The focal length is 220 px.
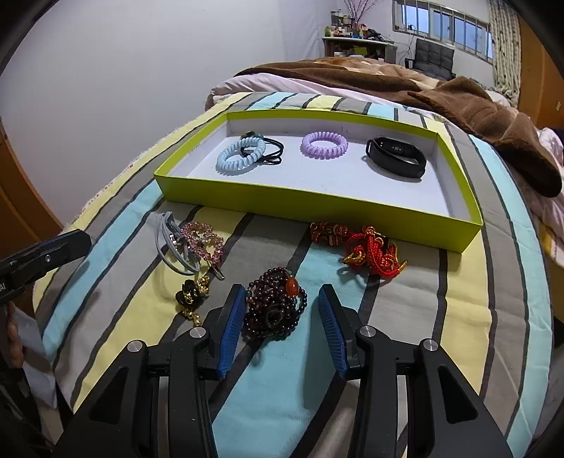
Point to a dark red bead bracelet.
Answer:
(274,304)

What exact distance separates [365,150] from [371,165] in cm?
3.0

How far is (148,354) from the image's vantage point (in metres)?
0.062

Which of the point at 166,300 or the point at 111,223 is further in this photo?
the point at 111,223

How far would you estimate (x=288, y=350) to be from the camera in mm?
105

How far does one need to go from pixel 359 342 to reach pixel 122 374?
0.289ft

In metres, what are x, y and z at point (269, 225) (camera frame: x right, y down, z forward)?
(-0.008, -0.008, 0.162)

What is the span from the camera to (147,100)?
0.855 meters

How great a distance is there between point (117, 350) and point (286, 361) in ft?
0.388

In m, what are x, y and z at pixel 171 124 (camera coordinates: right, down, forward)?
(-0.659, -0.679, 1.070)

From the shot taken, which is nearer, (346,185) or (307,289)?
(307,289)

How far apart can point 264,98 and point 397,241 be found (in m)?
0.380

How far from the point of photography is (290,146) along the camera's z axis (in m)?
0.229

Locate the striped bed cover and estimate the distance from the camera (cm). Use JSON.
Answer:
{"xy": [458, 299], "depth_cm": 10.5}

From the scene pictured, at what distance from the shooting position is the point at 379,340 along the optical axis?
6.8 cm

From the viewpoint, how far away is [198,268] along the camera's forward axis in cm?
14.0

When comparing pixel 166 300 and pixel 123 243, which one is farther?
pixel 123 243

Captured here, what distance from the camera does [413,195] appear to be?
16.6 cm

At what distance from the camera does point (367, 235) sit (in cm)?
12.2
